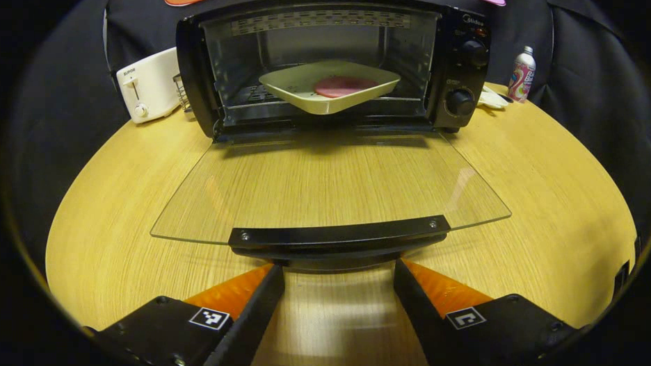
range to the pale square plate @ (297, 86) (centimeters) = 23.9
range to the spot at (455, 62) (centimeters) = 16.4
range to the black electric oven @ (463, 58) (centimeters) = 15.7
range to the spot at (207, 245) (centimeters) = 16.1
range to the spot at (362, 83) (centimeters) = 23.0
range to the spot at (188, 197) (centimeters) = 20.2
